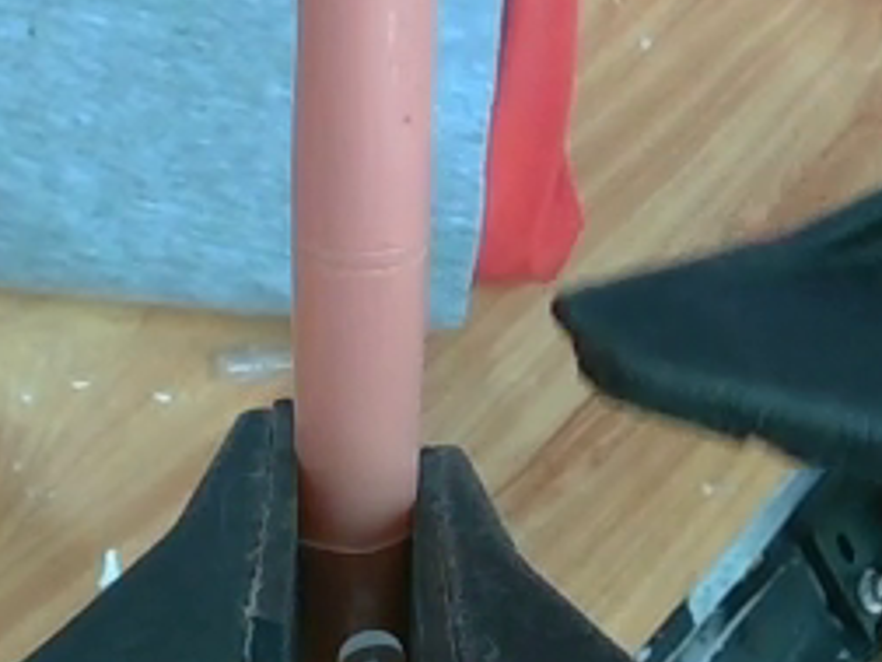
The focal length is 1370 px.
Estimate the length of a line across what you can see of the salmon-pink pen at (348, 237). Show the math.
Actual span ≈ 1.0 cm
Opposite edges: (295, 237), (424, 238)
Span in the image = sqrt((424 - 295)^2 + (238 - 237)^2) = 129 px
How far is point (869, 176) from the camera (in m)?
0.507
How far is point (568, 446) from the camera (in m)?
0.404
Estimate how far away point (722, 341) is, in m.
0.117
